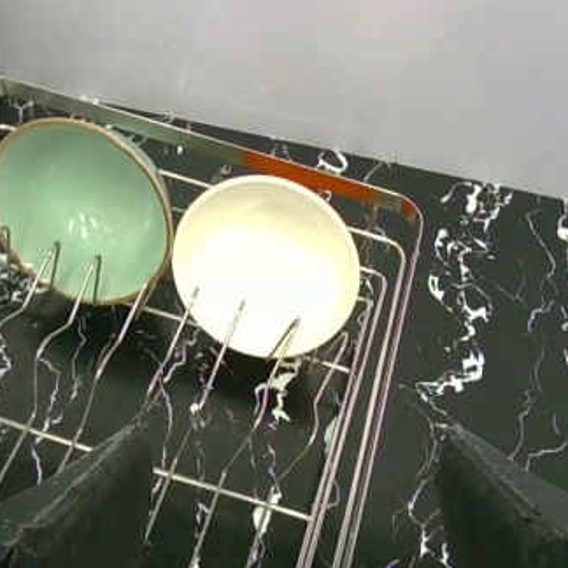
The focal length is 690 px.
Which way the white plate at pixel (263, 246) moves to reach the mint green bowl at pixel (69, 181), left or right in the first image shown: left.
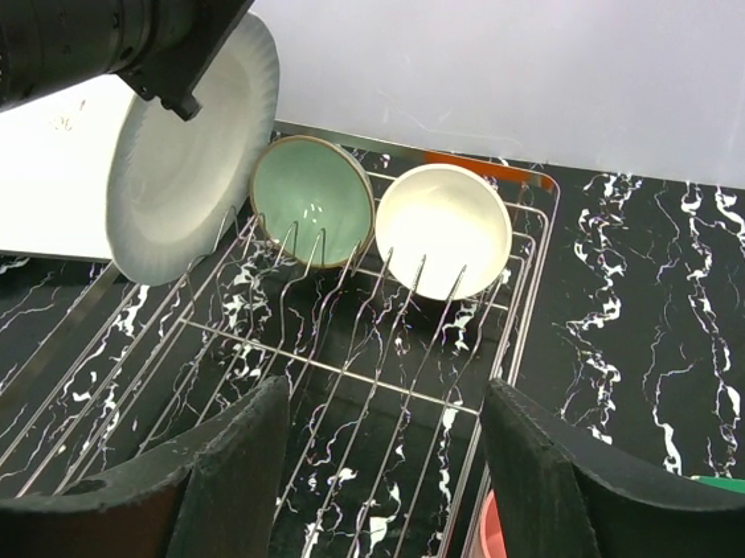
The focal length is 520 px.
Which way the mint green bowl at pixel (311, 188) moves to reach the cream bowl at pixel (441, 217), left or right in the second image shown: right.
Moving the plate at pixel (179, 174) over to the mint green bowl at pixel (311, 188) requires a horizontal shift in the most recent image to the right.
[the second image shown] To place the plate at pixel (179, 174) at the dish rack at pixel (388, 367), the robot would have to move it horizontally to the right in the image.
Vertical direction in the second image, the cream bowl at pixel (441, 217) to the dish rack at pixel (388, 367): down.
